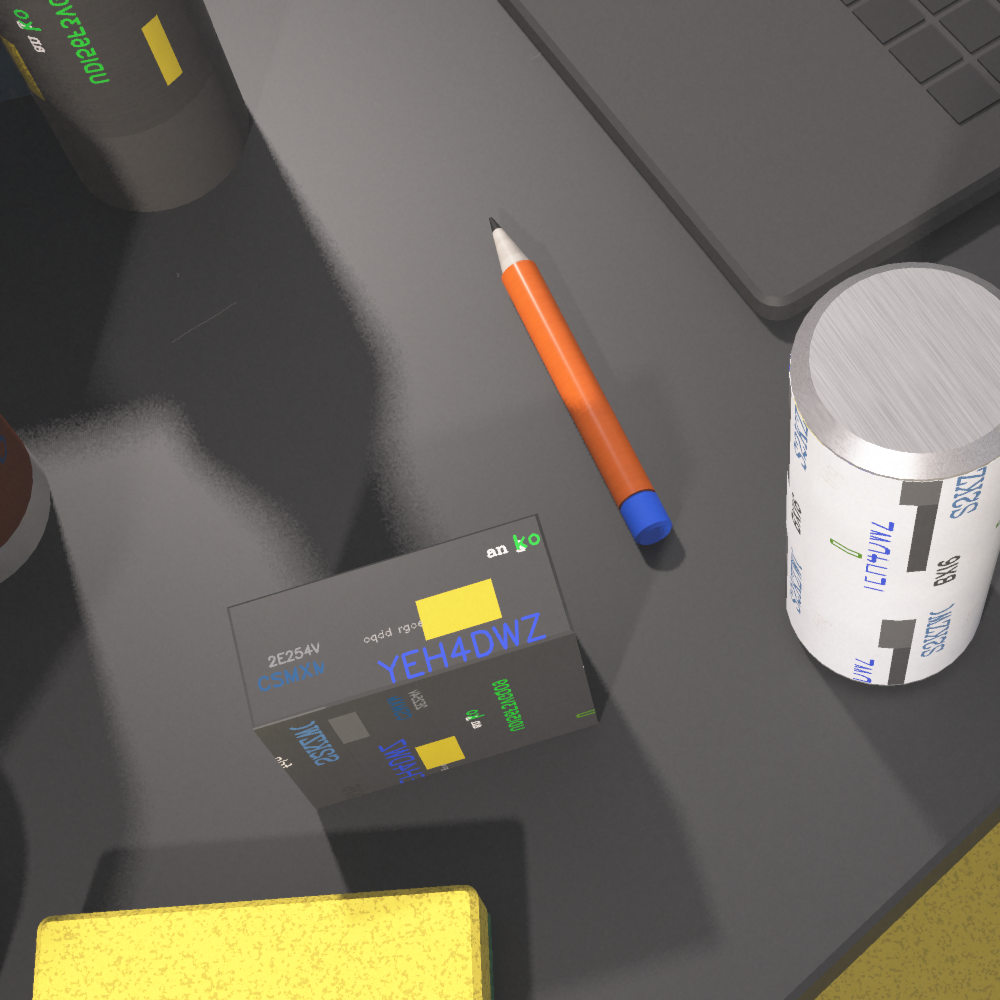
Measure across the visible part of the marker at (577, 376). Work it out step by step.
Actual span ≈ 1.1 cm
Opposite edges: (557, 387), (591, 370)
Apparent span = √((591 - 557)² + (387 - 370)²) = 38 px
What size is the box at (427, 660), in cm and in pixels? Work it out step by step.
Actual span ≈ 8.0 cm
Opposite edges: (250, 714), (569, 618)
Apparent span = √((569 - 250)² + (714 - 618)²) = 333 px
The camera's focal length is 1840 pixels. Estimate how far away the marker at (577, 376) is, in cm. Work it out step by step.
Distance from the camera = focal length × actual span / apparent span = 1840 × 1.1 / 38 = 53.3 cm
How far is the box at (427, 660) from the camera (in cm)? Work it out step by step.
Distance from the camera = focal length × actual span / apparent span = 1840 × 8.0 / 333 = 44.2 cm
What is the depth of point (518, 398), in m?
0.551
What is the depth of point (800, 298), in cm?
54.2
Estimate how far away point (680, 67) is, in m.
0.581
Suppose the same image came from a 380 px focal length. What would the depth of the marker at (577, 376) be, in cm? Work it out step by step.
Distance from the camera = focal length × actual span / apparent span = 380 × 1.1 / 38 = 11.0 cm
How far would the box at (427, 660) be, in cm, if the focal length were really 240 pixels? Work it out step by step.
Distance from the camera = focal length × actual span / apparent span = 240 × 8.0 / 333 = 5.8 cm
